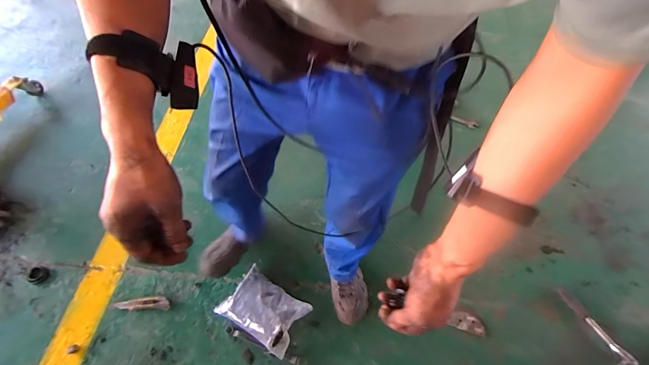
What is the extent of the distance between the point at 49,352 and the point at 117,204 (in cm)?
95.6

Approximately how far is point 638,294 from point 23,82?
94.55 inches

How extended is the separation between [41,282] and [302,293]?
81.3 cm

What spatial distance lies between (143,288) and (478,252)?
1.048 meters

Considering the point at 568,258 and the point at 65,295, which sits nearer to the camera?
the point at 65,295

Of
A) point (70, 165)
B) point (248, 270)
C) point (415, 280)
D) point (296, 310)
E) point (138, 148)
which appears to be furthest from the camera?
point (70, 165)

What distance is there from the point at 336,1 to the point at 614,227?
1.353 metres

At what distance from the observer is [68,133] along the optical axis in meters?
1.266

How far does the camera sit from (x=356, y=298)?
40.22 inches

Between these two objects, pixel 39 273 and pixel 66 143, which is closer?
pixel 39 273

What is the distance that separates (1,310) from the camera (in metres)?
0.983

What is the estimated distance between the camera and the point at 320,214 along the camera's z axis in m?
1.236

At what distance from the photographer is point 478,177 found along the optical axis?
0.356m

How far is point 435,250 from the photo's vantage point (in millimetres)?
399

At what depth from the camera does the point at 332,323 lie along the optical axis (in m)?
1.042

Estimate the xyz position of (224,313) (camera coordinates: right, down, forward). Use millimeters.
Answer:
(-298, 390, 1009)

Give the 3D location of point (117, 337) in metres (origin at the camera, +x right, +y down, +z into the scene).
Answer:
(-0.598, 0.448, 0.979)

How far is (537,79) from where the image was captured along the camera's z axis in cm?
30.6

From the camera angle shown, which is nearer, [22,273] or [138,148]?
[138,148]

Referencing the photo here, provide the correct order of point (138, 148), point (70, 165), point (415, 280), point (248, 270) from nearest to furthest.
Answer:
point (138, 148) → point (415, 280) → point (248, 270) → point (70, 165)

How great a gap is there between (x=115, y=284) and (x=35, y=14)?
1658mm

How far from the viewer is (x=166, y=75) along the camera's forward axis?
35.8 cm

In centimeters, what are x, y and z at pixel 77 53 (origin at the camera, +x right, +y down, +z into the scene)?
(-119.8, -62.4, 164.2)
